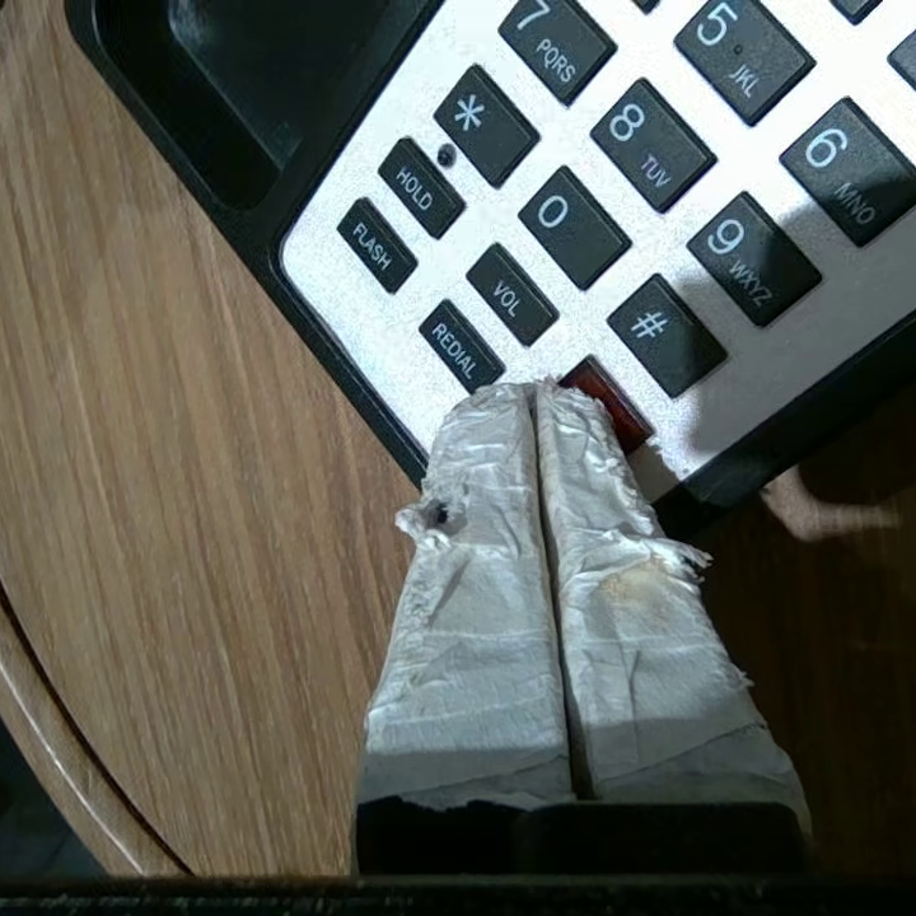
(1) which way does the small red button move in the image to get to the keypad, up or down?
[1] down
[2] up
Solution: [2]
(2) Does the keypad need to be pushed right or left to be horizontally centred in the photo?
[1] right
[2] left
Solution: [2]
